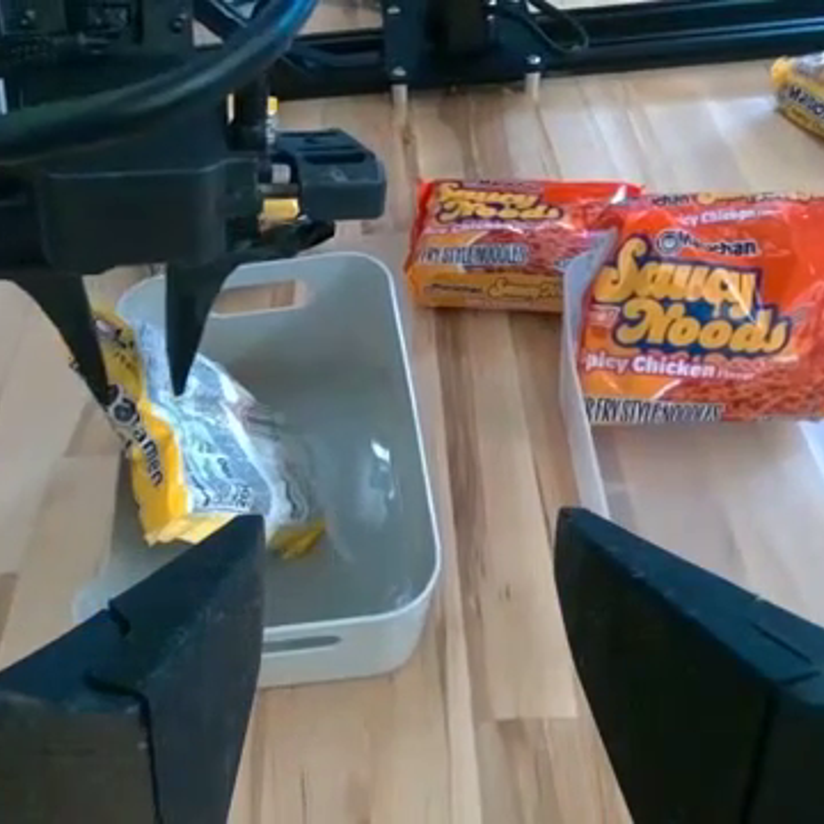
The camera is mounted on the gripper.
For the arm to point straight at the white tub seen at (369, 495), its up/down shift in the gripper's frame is 12.0 cm down.
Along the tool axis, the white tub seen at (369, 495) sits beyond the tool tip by 24.9 cm.
